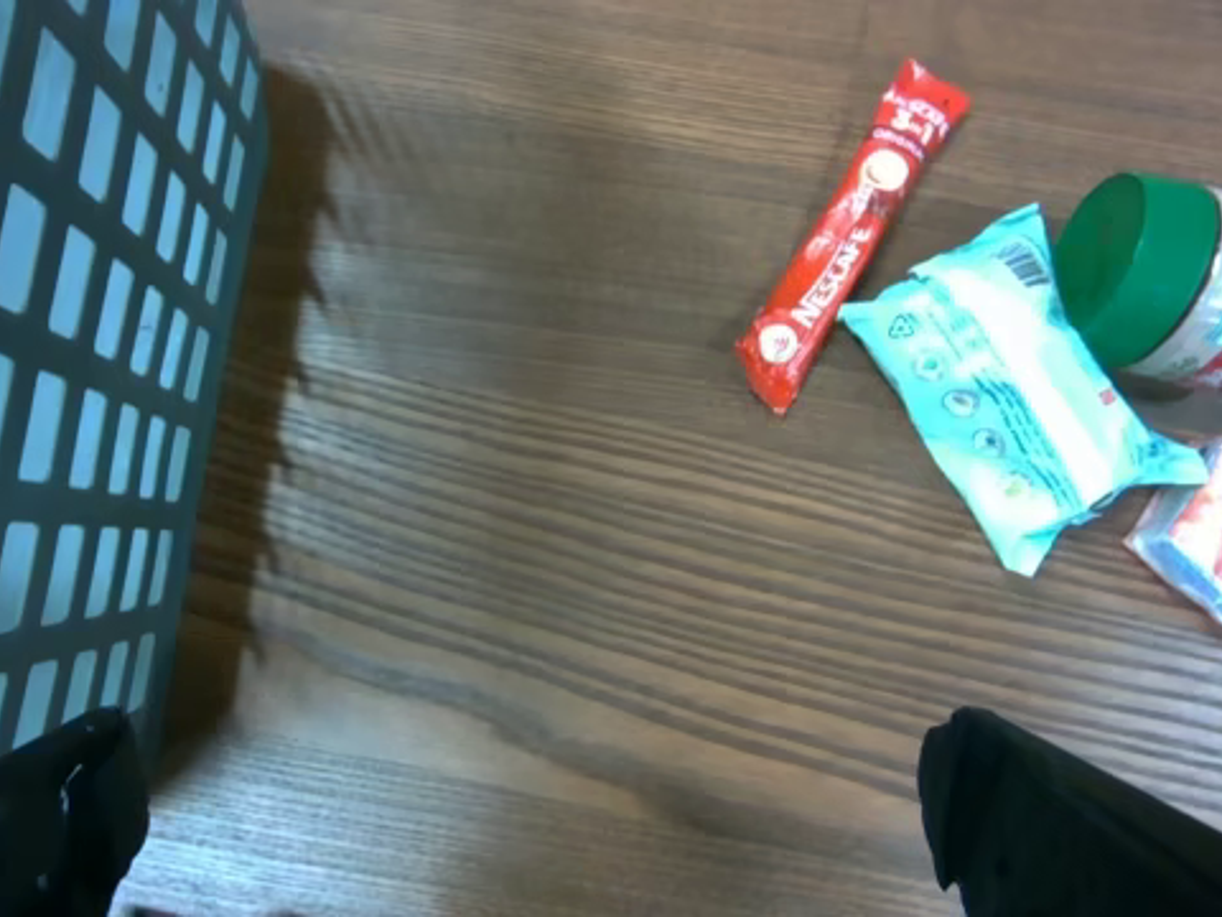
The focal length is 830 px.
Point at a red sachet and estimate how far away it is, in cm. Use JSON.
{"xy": [925, 105], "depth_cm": 33.4}
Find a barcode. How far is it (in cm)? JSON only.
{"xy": [1019, 258], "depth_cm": 30.1}
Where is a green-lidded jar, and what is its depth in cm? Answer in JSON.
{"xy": [1207, 271], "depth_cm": 26.6}
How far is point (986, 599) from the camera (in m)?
0.321
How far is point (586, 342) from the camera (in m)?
0.341
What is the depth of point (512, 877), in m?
0.317
